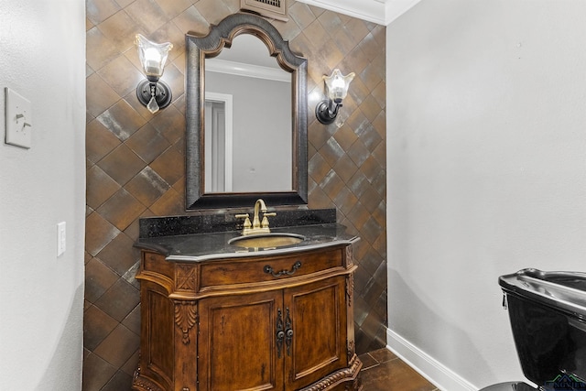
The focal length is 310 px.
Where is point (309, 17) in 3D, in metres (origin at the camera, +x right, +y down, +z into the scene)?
(0.12, -1.27, 2.20)

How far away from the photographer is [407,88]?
7.42 ft

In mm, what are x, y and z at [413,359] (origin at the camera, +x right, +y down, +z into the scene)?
(862, 1173, 2199)

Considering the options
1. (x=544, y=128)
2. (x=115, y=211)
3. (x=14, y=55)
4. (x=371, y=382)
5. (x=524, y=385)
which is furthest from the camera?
(x=371, y=382)

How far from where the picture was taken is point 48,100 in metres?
1.06

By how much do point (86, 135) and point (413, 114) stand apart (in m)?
2.07

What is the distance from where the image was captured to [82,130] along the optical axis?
5.23 feet

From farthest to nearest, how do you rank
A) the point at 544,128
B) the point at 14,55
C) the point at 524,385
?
the point at 544,128, the point at 524,385, the point at 14,55

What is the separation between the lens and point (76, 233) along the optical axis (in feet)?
4.86

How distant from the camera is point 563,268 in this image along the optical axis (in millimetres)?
1355

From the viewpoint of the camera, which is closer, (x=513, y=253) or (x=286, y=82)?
(x=513, y=253)

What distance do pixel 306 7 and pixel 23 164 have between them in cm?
202

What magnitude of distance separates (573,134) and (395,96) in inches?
49.4

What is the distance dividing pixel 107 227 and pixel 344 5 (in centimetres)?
220

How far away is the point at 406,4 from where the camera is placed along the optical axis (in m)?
2.23

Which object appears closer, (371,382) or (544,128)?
(544,128)

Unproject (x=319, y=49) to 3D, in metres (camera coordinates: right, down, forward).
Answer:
(0.19, -1.06, 2.23)

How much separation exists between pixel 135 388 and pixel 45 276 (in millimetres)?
921

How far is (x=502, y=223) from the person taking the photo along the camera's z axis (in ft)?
5.32

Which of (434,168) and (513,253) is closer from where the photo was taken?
(513,253)

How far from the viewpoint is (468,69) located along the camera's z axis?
1799 millimetres

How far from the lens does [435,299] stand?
2.04 meters

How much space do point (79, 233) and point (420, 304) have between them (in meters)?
2.14
